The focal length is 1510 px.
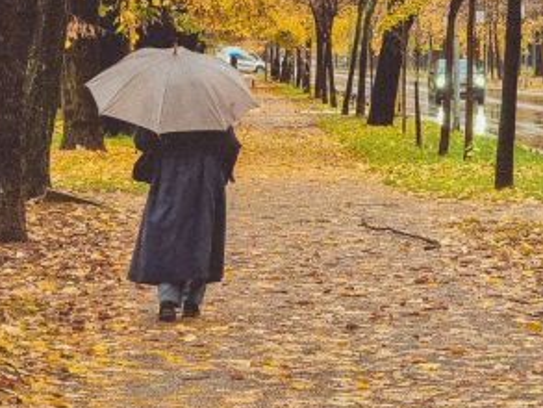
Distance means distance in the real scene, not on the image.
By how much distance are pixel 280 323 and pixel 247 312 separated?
22.6 inches

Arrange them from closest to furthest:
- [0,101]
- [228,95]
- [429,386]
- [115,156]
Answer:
[429,386]
[228,95]
[0,101]
[115,156]

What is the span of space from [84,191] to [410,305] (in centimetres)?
1084

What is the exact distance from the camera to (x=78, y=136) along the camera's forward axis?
30404mm

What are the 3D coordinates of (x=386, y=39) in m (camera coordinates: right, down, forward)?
(2.83, -4.04, 37.18)

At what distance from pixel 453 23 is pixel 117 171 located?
7015mm

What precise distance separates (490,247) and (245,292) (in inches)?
146

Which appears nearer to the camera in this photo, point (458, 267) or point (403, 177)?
point (458, 267)

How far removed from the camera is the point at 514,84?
21.4 metres

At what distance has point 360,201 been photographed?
2110 cm

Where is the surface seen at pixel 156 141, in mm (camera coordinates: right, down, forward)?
(-812, -439, 10689)

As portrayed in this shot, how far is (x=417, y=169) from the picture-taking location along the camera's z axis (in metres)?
25.8

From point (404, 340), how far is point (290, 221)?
8.02 metres

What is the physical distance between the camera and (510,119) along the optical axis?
21803 millimetres

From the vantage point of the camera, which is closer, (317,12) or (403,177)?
(403,177)

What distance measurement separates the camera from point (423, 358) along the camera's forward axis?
32.1 feet

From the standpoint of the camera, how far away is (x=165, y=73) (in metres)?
10.4

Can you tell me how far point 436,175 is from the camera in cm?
2485

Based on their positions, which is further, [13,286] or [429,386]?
[13,286]

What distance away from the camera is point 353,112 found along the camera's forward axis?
52.2 metres

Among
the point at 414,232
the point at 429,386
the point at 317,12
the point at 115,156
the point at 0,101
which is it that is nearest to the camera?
the point at 429,386

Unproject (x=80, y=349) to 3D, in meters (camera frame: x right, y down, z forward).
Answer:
(-1.26, 0.96, 10.00)

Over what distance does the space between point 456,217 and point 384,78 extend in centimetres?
2031
